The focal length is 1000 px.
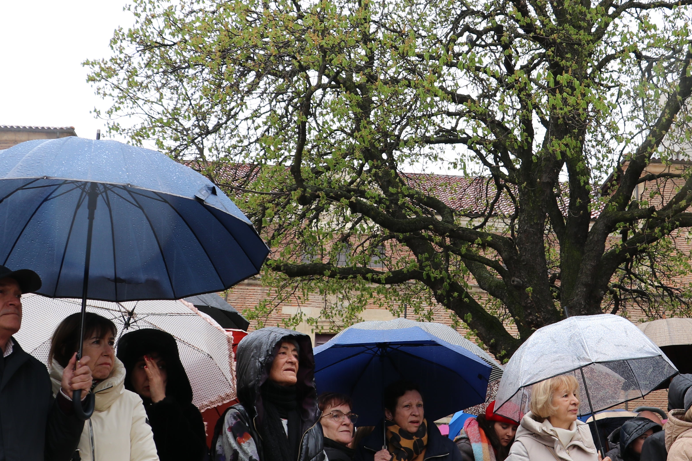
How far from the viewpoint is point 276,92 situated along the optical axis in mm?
13241

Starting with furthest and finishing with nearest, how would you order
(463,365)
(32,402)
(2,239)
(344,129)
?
(344,129) > (463,365) > (2,239) > (32,402)

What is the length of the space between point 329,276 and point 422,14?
13.2 feet

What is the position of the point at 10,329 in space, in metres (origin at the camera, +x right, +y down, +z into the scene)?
(-1.33, 0.39, 4.11)

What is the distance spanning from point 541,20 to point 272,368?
33.2 ft

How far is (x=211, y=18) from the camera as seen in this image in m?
13.5

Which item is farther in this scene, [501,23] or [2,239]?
[501,23]

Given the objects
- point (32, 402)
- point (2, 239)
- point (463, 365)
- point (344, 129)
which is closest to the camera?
point (32, 402)

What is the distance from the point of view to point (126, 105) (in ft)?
47.6

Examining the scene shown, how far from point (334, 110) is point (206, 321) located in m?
5.42

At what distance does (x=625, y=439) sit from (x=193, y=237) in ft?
11.3

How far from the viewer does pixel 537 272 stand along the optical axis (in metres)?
13.9

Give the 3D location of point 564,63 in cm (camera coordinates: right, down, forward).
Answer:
(284, -218, 1281)

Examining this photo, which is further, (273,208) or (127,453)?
(273,208)

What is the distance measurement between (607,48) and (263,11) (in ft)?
15.0

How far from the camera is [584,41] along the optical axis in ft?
41.4

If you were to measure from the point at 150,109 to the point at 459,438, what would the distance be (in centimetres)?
866

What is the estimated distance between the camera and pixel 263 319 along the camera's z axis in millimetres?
17285

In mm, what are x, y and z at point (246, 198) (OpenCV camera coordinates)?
(-1301, -425, 13435)

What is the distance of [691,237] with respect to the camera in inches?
731

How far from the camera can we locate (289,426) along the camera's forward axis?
4808mm

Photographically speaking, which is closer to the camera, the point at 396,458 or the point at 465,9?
the point at 396,458

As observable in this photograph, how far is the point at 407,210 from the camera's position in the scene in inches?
562
